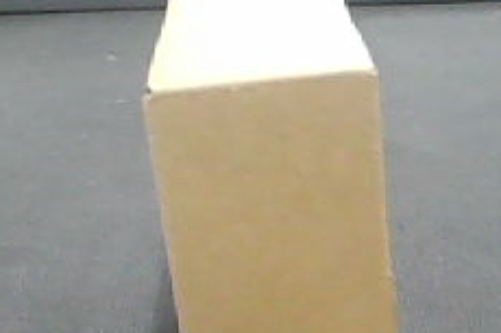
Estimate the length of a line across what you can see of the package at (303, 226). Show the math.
True span: about 5.1 cm
Endpoints: (166, 239), (386, 219)
Span in the image = sqrt((386 - 166)^2 + (239 - 219)^2) = 221 px
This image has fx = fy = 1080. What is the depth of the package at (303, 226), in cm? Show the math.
Depth = focal length * true span / span in the image = 1080 * 5.1 / 221 = 24.9 cm
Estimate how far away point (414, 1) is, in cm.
101.0
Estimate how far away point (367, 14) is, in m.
0.976
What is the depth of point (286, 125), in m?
0.233
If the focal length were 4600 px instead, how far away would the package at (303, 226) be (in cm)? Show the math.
Depth = focal length * true span / span in the image = 4600 * 5.1 / 221 = 106.2 cm
